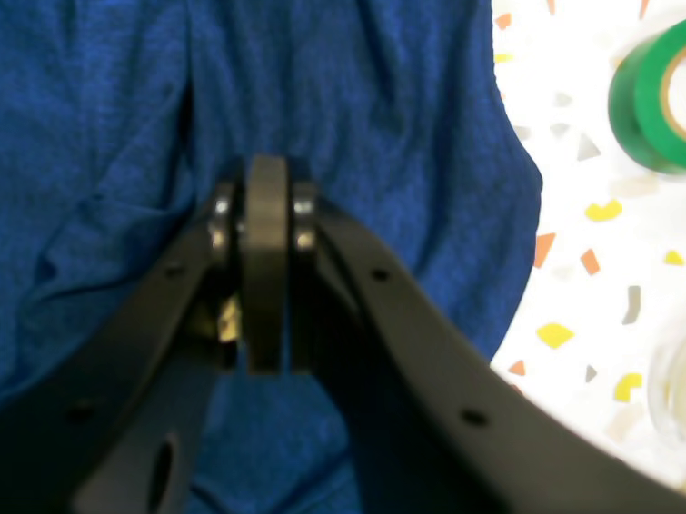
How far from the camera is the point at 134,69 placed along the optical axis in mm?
157

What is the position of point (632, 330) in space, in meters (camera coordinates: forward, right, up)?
(0.206, 0.108, -0.027)

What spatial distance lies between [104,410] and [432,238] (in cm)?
14.6

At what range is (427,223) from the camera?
0.187 metres

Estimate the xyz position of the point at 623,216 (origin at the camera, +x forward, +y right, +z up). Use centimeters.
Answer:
(20.1, 10.3, 1.5)

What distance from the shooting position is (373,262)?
8.9 cm

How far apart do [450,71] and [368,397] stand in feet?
0.437

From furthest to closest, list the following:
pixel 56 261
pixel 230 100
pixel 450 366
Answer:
pixel 230 100
pixel 56 261
pixel 450 366

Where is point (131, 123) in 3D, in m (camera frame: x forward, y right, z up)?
(0.157, -0.071, 0.044)

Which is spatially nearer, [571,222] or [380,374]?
[380,374]

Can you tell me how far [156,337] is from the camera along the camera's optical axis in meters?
0.068

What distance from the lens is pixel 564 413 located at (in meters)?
0.207

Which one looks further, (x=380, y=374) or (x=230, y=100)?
(x=230, y=100)

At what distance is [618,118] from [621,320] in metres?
0.075

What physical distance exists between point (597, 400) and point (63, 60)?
0.787 ft

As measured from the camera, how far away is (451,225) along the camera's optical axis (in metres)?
0.183

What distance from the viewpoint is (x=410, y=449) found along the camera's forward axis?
0.065 metres

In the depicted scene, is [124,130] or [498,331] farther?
[498,331]

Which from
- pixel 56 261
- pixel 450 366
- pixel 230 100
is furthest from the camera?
pixel 230 100

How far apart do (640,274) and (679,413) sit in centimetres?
5.6

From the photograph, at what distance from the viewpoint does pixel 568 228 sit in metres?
0.199

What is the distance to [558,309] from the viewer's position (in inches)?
7.96

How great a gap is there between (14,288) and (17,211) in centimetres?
3.0
